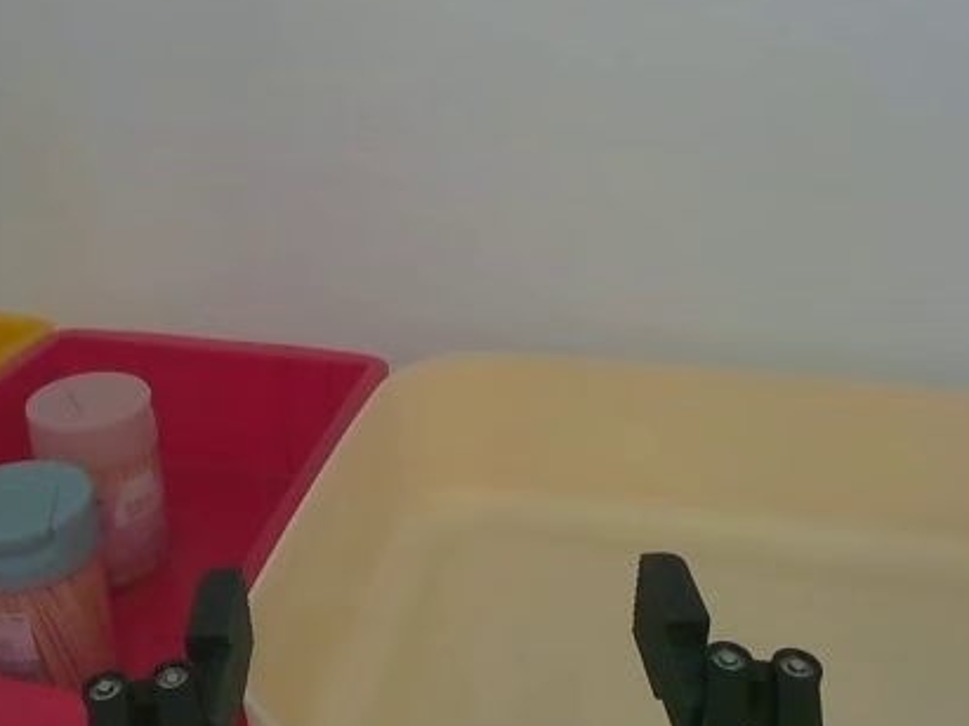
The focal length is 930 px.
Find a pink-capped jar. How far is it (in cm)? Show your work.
Pixel: (93, 420)
Edges: (82, 373), (121, 586)
Size in the image = √((121 - 82)² + (586 - 373)²) = 217 px
Physical size ≈ 9.2 cm
Distance = focal length × physical size / size in the image = 930 × 9.2 / 217 = 39.4 cm
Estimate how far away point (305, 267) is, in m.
0.555
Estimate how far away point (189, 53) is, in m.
0.517
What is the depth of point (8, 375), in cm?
43.3
